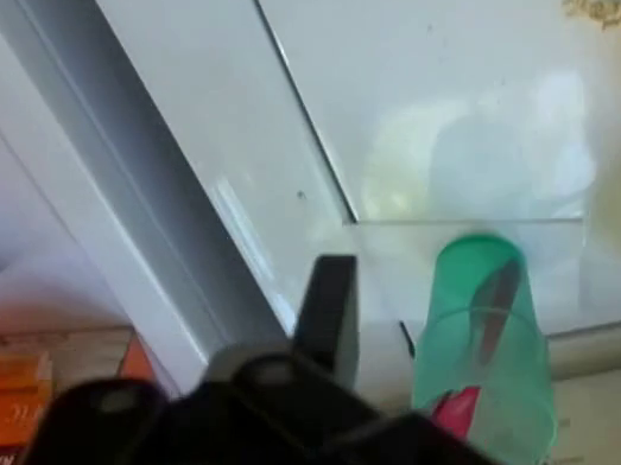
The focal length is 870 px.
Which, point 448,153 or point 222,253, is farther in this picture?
point 222,253

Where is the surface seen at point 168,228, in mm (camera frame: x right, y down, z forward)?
(-105, -4, 673)

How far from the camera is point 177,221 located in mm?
690

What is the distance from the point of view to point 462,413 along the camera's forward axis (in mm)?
532

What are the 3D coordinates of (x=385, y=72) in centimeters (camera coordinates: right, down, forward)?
(4.5, -9.6, 51.5)

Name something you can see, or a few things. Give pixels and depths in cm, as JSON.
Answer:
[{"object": "cup", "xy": [508, 367], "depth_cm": 48.6}]

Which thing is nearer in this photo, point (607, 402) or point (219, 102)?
point (219, 102)

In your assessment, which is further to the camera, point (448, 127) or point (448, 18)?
point (448, 127)

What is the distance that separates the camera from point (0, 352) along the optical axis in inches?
27.04

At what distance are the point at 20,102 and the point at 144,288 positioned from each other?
16.2 centimetres

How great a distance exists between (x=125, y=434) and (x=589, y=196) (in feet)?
1.627

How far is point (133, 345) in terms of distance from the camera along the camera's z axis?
683 millimetres

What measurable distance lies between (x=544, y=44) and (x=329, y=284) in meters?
0.387

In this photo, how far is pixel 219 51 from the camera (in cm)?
52.5

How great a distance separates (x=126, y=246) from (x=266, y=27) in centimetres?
20.3

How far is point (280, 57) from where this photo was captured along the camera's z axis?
0.523m

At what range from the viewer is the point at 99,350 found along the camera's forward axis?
2.206ft

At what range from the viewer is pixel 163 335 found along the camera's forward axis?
2.251 feet
